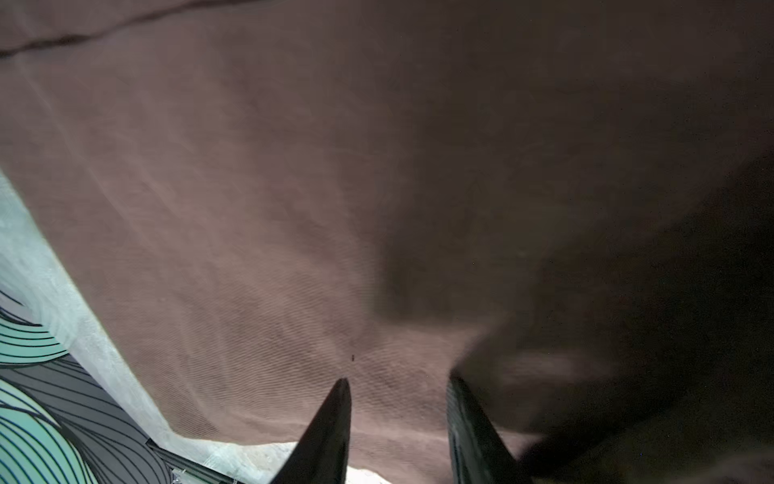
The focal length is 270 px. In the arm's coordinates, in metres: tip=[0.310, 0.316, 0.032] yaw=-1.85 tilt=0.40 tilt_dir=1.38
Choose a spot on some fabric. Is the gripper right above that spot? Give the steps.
Fabric: at (377, 194)
Going straight down, the gripper lands at: (398, 386)
Offset right in the image ≈ -0.008 m
Offset up in the image ≈ 0.065 m
Image right, in the arm's axes = (cos(yaw), sin(yaw)) = (cos(-1.85), sin(-1.85)) = (-0.276, -0.961)
Image up, in the arm's axes = (-sin(yaw), cos(yaw)) = (0.961, -0.276)
Move = offset right × image right + offset up × image up = -0.008 × (-0.276, -0.961) + 0.065 × (0.961, -0.276) = (0.065, -0.010) m
New position = tip + move = (0.310, 0.316) + (0.065, -0.010) = (0.375, 0.306) m
Distance to move = √(0.065² + (-0.010)²) = 0.066 m
Lined up (within 0.02 m)? 0.066 ≥ 0.02, so no
